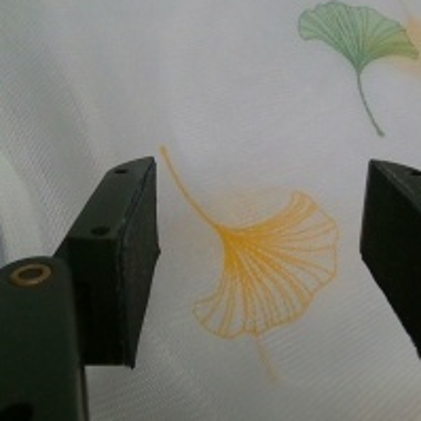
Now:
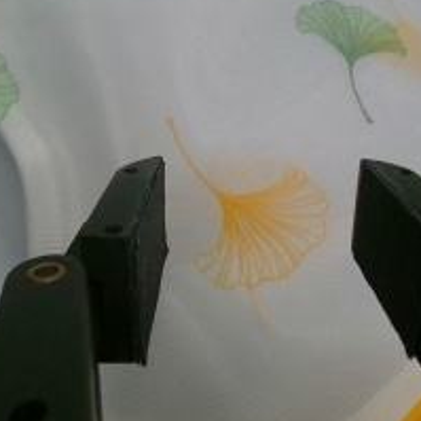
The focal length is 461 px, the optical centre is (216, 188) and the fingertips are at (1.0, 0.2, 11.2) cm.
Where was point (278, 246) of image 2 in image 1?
[285, 285]
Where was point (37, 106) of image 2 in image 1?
[14, 136]
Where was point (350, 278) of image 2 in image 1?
[367, 315]
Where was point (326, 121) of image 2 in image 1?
[334, 137]
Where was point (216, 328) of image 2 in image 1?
[220, 384]
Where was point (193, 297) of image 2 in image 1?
[191, 351]
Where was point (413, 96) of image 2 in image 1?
out of view
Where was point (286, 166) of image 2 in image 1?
[292, 191]
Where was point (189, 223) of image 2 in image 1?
[186, 264]
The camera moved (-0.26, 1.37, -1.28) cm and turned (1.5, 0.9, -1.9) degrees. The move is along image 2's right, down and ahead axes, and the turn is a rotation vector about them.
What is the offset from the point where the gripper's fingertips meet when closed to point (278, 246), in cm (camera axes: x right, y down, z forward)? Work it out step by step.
In image 1: (285, 285)
Lens distortion: small
With the camera's turn undone = (285, 285) rotated by (-1.5, -0.9, 1.9) degrees = (275, 300)
Shift in y = 300 - 246 = 54 px
Pixels from centre = 300 - 188 = 112 px
Depth = (focal length × move down - pixels from centre × move ahead) / shift = (461 × 1.37 - 112 × (-1.28)) / 54 = (631.57 - (-143.36)) / 54 = 774.93 / 54 = 14.4 cm
Right of the camera = (x - centre x) × depth / focal length = (278 - 216) × 14.4 / 461 = 1.9 cm
Down from the camera = (y - centre y) × depth / focal length = (246 - 188) × 14.4 / 461 = 1.8 cm
Offset = (right, down, depth) - fingertips = (1.9, 1.8, 14.4) - (1.0, 0.2, 11.2) = (0.9, 1.6, 3.2) cm
Between the fingers? no
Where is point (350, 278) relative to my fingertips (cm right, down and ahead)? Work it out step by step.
In image 1: (367, 315)
Lens distortion: small
With the camera's turn undone = (367, 315) rotated by (-1.5, -0.9, 1.9) degrees = (356, 332)
Shift in y = 332 - 278 = 54 px
Pixels from centre = 332 - 188 = 144 px
Depth = (focal length × move down - pixels from centre × move ahead) / shift = (461 × 1.37 - 144 × (-1.28)) / 54 = (631.57 - (-184.32)) / 54 = 815.89 / 54 = 15.1 cm
Right of the camera = (x - centre x) × depth / focal length = (350 - 216) × 15.1 / 461 = 4.4 cm
Down from the camera = (y - centre y) × depth / focal length = (278 - 188) × 15.1 / 461 = 2.9 cm
Offset = (right, down, depth) - fingertips = (4.4, 2.9, 15.1) - (1.0, 0.2, 11.2) = (3.4, 2.7, 3.9) cm
Between the fingers? no
